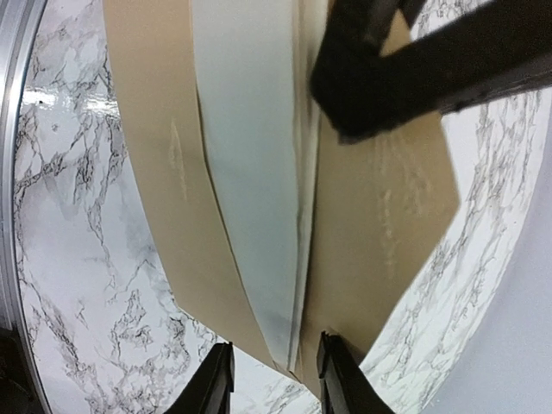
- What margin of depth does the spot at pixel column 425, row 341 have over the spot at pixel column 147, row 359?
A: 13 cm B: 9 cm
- A: 13 cm
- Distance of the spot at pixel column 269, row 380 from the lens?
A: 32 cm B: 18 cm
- A: 32 cm
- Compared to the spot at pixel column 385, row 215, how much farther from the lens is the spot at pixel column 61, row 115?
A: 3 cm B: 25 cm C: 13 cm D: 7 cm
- C: 13 cm
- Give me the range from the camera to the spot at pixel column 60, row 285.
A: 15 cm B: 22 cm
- B: 22 cm
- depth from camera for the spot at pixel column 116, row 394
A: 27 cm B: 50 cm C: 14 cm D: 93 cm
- A: 27 cm
